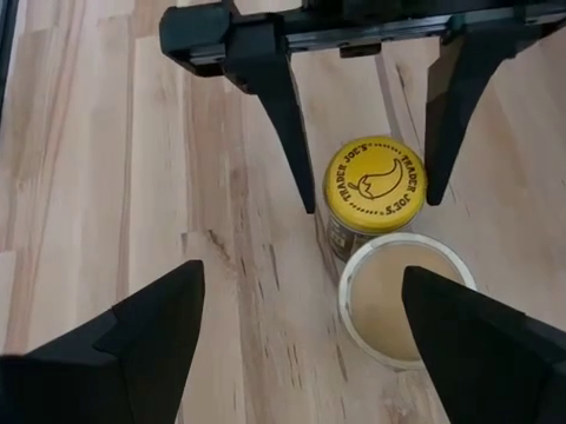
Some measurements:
On the horizontal axis of the image, the tan-lidded jar @ [372, 310] is positioned relative to the gripper on the right.
The sideways direction that takes the gripper away from the yellow jar @ [375, 180] is left.
Considering only the image's vertical axis, the way the yellow jar @ [375, 180] lies from the tan-lidded jar @ [372, 310] is up.
